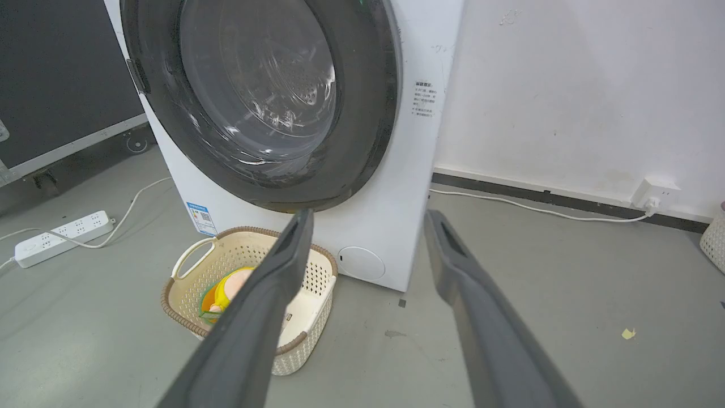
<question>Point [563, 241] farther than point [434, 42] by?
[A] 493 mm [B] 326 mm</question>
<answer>A</answer>
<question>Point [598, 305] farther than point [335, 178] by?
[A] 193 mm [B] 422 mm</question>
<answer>A</answer>
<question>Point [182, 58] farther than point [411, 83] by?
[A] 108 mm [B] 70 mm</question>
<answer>A</answer>
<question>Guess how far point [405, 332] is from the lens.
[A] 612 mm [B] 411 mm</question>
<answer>A</answer>
